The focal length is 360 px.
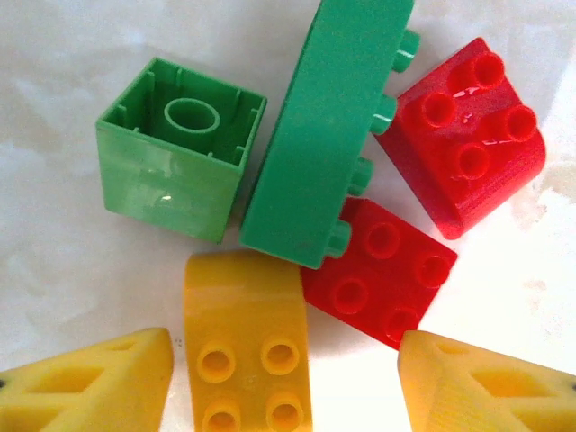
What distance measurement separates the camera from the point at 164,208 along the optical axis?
0.281 ft

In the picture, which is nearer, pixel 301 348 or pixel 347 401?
pixel 301 348

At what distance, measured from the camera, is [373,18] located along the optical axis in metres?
0.076

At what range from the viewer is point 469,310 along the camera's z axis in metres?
0.118

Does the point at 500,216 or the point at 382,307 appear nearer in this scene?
the point at 382,307

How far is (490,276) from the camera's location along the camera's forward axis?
0.118 metres

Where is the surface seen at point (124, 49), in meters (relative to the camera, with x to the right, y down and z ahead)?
(-0.045, -0.048, 0.100)

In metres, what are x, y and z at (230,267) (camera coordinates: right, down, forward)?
(-0.014, 0.013, 0.097)

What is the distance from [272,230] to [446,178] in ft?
0.161

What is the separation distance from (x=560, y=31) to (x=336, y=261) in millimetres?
106

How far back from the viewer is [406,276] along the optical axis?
0.093m

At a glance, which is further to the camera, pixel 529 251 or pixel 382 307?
pixel 529 251

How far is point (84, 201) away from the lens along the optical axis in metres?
0.102

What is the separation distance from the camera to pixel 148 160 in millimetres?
76

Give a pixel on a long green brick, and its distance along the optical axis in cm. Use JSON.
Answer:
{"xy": [328, 127], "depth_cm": 7.6}

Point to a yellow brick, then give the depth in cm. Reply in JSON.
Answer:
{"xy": [247, 332], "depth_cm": 8.9}

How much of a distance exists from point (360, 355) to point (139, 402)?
0.069m

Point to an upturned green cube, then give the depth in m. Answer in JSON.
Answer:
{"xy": [181, 149], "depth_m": 0.073}

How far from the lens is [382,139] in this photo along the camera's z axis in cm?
10.2
